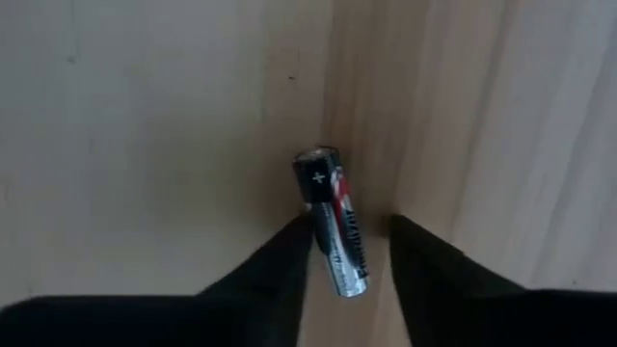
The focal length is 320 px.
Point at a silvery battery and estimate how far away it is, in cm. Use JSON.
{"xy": [318, 168], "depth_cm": 8.4}
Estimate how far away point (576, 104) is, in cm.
8.9
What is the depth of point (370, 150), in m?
0.089
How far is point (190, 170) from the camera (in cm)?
8.8
